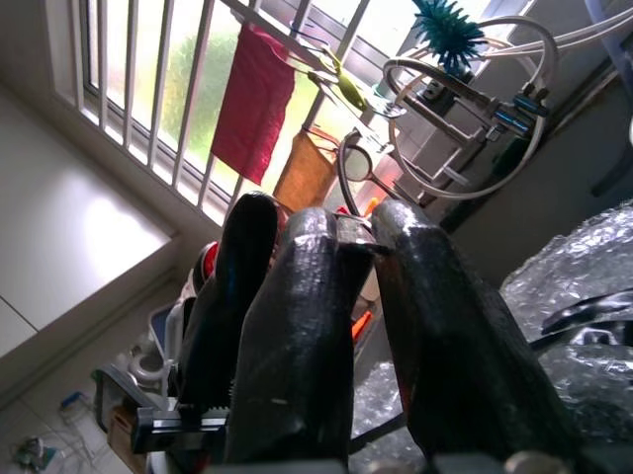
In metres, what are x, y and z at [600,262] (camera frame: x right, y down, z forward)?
(0.123, 0.012, 0.166)

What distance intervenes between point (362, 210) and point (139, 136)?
32.38 inches

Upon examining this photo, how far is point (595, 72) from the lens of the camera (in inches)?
20.23

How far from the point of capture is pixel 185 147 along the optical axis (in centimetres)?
116.8

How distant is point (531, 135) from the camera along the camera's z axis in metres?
0.562

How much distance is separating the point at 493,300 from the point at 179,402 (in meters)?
0.139

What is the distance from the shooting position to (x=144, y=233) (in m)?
1.260

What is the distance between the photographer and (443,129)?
2.081 feet

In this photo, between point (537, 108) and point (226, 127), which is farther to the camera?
point (226, 127)

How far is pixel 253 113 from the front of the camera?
2.910 ft

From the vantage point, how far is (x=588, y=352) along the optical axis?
0.459ft

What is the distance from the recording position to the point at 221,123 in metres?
0.967

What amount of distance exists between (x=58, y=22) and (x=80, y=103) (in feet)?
0.779

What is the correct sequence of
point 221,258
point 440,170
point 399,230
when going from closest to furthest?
point 399,230
point 221,258
point 440,170

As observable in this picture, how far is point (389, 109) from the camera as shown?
670 millimetres

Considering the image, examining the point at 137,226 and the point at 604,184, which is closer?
the point at 604,184

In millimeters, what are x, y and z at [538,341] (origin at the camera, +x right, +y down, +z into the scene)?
(96, 46, 166)

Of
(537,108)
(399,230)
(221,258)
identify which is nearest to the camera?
(399,230)

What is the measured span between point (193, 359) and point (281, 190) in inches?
31.89

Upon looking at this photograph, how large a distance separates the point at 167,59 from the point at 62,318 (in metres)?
0.763

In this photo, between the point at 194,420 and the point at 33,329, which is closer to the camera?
the point at 194,420

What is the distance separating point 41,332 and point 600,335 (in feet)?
4.122

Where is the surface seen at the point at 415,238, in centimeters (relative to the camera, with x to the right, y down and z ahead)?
(1.9, 0.1, 7.3)
